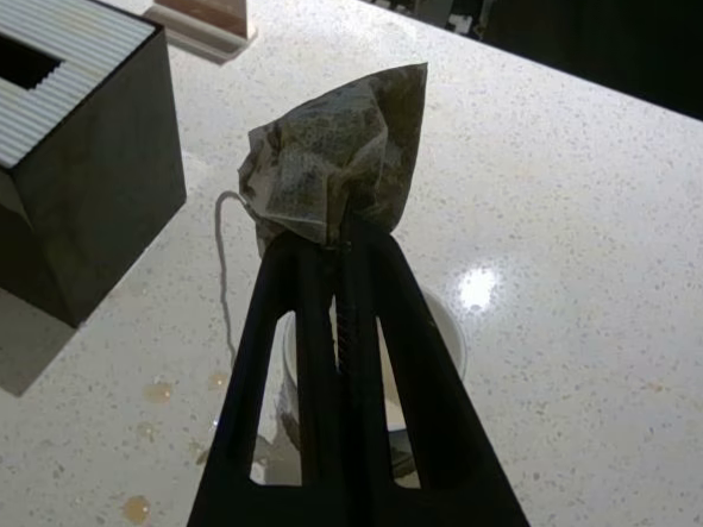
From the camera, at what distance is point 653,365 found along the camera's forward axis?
1.610ft

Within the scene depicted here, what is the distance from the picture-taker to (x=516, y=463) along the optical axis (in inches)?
17.67

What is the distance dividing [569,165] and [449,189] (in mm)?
94

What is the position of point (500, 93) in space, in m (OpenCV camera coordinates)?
(0.116, -0.136, 0.627)

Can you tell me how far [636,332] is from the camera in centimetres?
50.5

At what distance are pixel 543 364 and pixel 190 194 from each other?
0.268m

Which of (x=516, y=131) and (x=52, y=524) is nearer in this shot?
(x=52, y=524)

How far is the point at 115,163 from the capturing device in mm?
440

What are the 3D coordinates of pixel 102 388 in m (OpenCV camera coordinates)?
(-0.155, 0.078, 0.460)

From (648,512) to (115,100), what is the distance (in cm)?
37.2

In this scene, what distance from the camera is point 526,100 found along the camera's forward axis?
0.623m

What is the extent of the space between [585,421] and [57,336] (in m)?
0.332

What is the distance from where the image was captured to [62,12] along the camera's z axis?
0.427 meters

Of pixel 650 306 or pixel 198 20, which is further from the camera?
pixel 198 20

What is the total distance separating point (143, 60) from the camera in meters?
0.421

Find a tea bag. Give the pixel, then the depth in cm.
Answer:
[337, 151], 14.2 cm

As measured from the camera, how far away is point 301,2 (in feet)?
2.240

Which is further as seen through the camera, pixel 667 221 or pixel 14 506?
pixel 667 221
